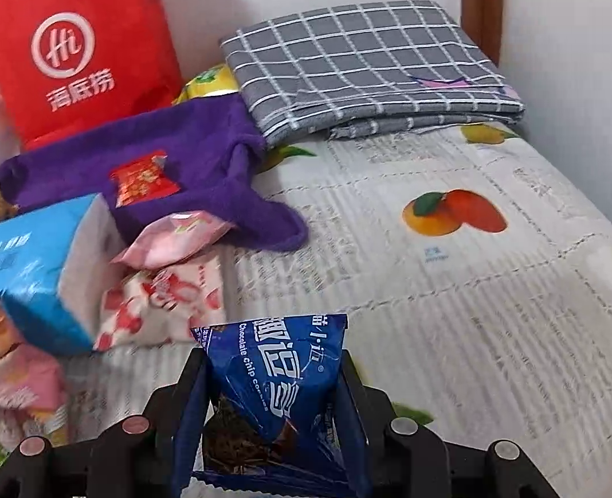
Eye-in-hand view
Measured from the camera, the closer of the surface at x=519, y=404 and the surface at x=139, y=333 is the surface at x=519, y=404.
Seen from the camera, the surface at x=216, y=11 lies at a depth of 399 millimetres.
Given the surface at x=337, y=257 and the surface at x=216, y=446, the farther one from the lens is the surface at x=337, y=257.
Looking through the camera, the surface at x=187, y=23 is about 399 millimetres away.
